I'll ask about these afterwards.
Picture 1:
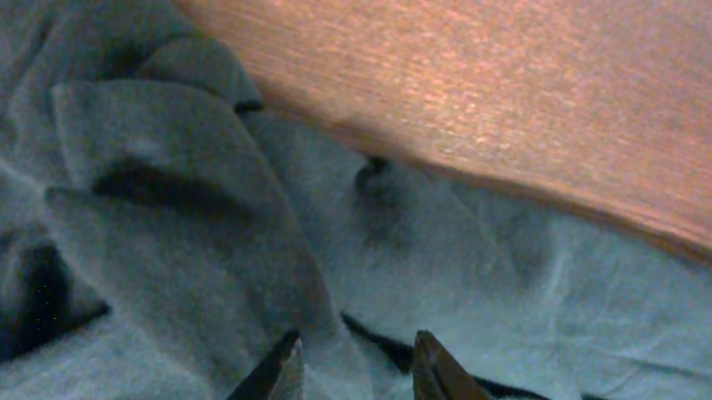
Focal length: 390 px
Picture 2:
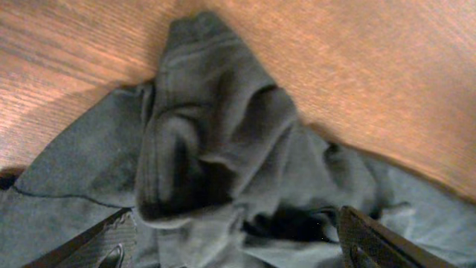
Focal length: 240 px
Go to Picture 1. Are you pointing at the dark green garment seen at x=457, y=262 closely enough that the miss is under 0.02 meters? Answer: no
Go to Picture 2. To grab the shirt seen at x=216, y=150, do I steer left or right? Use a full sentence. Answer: The shirt seen at x=216, y=150 is positioned to the gripper's left.
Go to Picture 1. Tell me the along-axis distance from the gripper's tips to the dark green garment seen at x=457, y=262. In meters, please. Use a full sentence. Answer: The dark green garment seen at x=457, y=262 lies ahead of the gripper tips, along the gripper axis, by 0.071 meters.
